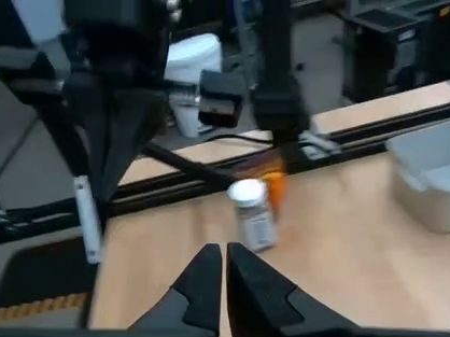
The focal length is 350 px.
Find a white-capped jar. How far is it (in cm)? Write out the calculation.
Position in the image: (247, 192)
Endpoints: (237, 218), (270, 210)
Size in the image = √((270 − 237)² + (218 − 210)²) = 34 px
Physical size ≈ 4.7 cm
Depth = focal length × physical size / size in the image = 350 × 4.7 / 34 = 48.4 cm
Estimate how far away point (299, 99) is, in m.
0.572
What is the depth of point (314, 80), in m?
2.865
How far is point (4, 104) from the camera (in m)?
4.228
